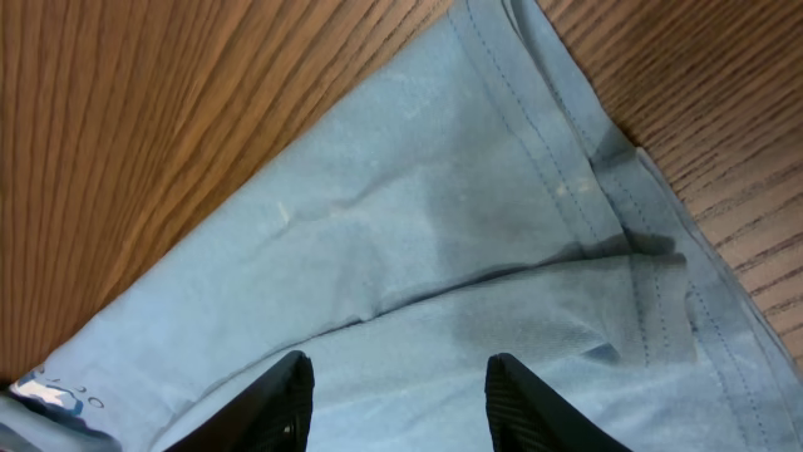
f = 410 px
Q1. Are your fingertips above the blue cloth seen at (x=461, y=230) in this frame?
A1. no

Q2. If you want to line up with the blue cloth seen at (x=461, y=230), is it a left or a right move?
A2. right

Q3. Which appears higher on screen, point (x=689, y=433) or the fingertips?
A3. the fingertips

